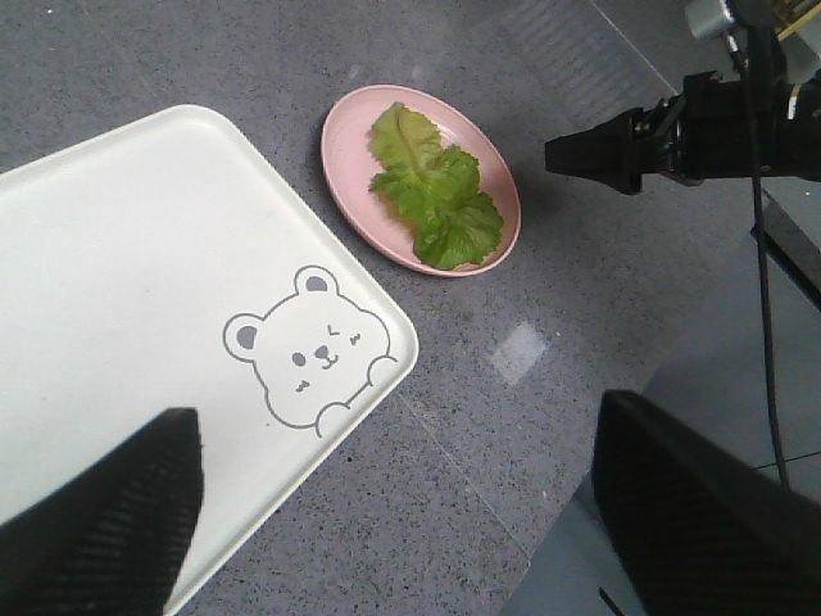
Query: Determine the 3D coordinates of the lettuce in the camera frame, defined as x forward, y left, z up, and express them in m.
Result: (0.558, -0.030, 0.090)
